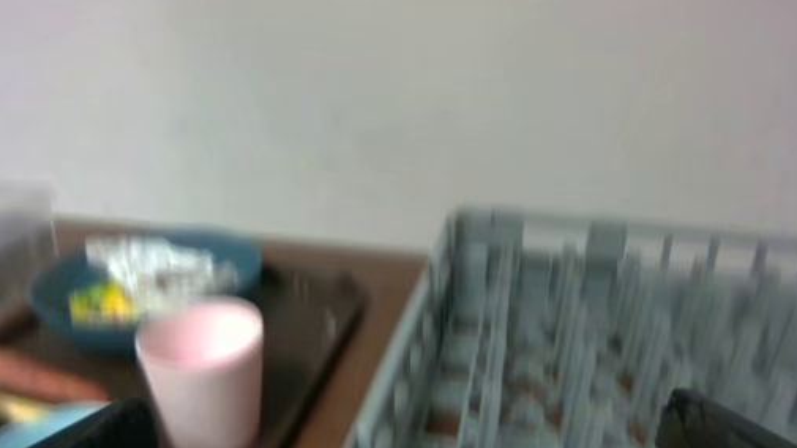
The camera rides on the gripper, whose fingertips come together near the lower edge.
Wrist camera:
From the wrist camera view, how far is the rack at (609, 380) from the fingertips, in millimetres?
The distance separating the rack at (609, 380) from the fingertips is 339 mm.
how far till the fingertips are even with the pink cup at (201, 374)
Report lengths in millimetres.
In the gripper's forward direction, the gap from the tips to the pink cup at (201, 374) measures 163 mm.
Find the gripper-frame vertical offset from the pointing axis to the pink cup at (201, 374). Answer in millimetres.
The TCP, moving up or down in the gripper frame to center on the pink cup at (201, 374), needs to go 115 mm down.
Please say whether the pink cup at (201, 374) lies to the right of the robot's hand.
nope
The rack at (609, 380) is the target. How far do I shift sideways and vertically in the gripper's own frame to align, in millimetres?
To line the gripper up with the rack at (609, 380) in its own frame, it should move 159 mm right and 179 mm down.
